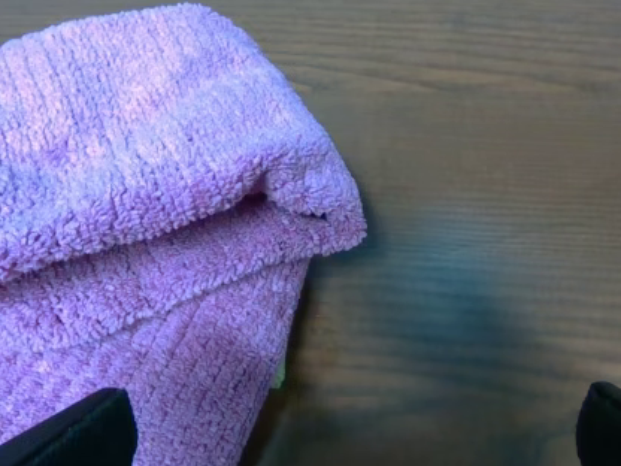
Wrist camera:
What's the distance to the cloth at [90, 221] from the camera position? Somewhere near 150 mm.
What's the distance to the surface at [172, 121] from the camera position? Somewhere near 167 mm.
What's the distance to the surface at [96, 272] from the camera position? Somewhere near 161 mm.
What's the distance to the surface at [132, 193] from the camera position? Somewhere near 147 mm.
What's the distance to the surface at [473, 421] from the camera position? Somewhere near 178 mm.
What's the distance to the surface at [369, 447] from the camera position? Somewhere near 178 mm.
